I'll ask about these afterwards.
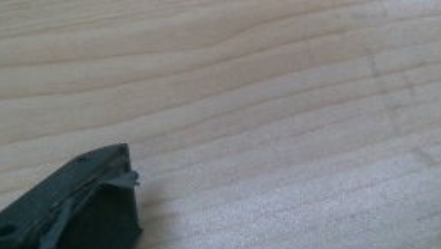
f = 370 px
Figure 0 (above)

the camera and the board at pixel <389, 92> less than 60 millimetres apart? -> No.
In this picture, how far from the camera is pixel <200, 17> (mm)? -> Approx. 133 millimetres.
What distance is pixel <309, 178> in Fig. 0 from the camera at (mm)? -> Approx. 103 millimetres.
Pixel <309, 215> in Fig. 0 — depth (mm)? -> Approx. 98 millimetres.
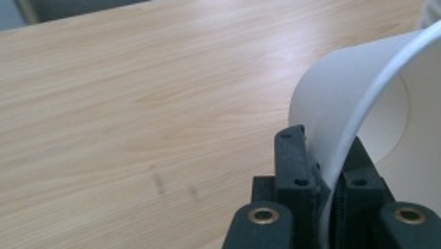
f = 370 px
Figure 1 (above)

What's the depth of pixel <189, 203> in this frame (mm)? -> Approx. 270 millimetres.
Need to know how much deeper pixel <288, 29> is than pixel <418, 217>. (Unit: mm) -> Approx. 367 millimetres.
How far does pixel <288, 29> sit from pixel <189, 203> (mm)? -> Approx. 257 millimetres.
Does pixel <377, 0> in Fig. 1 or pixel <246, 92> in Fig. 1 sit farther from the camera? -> Pixel <377, 0> in Fig. 1.
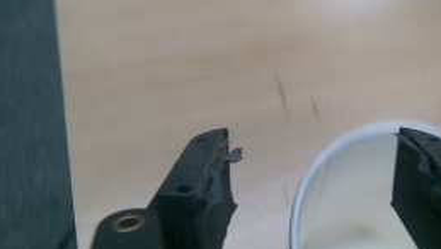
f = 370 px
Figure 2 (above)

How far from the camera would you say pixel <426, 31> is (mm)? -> Approx. 294 millimetres.
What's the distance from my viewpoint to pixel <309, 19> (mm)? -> Approx. 305 millimetres.
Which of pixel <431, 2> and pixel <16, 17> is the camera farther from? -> Pixel <16, 17>.
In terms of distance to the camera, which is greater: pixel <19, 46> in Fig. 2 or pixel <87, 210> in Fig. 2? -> Pixel <19, 46> in Fig. 2.
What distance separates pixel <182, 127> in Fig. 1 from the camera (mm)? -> Approx. 327 millimetres.
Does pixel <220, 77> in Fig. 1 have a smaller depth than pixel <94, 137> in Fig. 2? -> No.
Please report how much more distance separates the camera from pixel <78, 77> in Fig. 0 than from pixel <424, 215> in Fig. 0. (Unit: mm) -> Approx. 35 millimetres.
